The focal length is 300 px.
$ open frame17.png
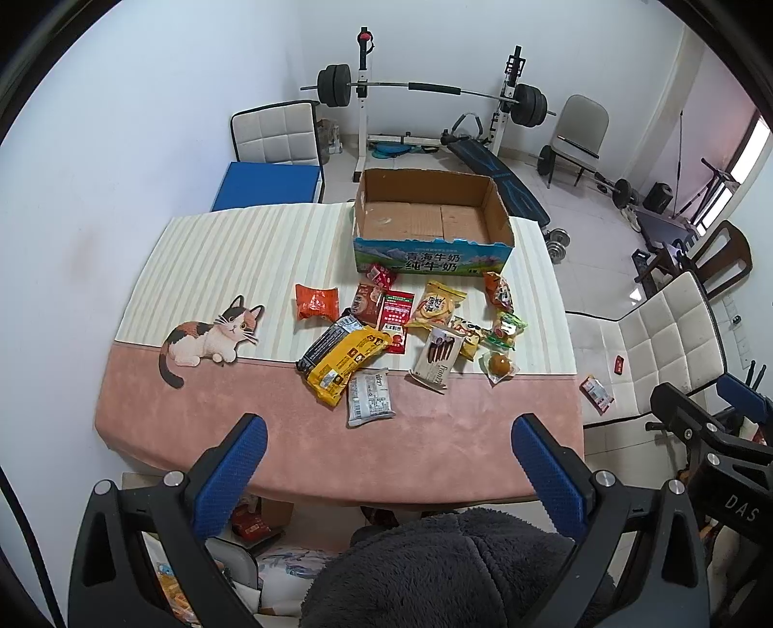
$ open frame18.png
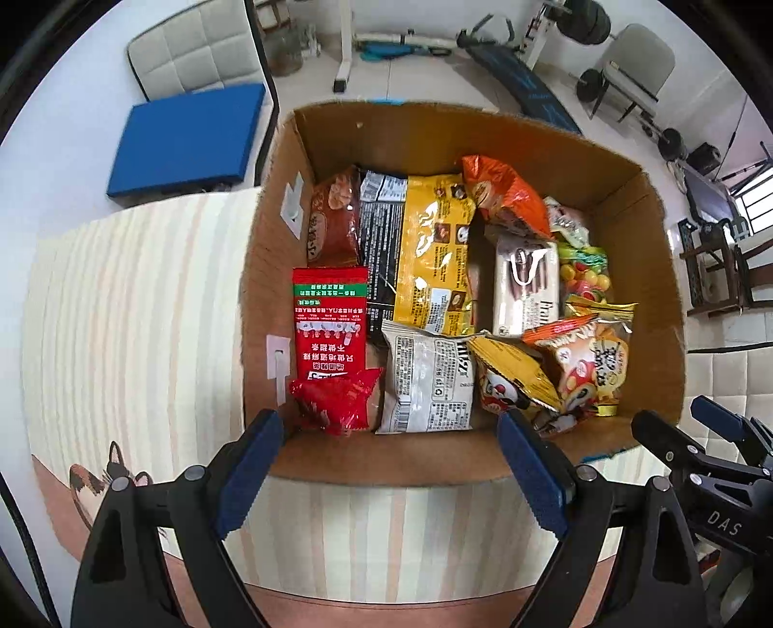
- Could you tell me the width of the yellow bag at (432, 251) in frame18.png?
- Maybe 5.2 cm.
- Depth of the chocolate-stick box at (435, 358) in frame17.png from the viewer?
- Roughly 52.2 cm from the viewpoint.
